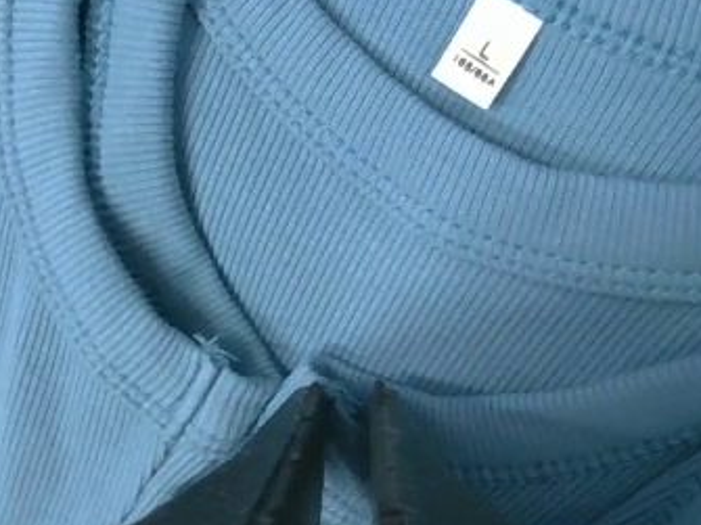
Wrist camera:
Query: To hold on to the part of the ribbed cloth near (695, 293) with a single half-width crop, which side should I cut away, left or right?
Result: Left
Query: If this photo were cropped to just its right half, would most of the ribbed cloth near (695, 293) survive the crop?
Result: Yes
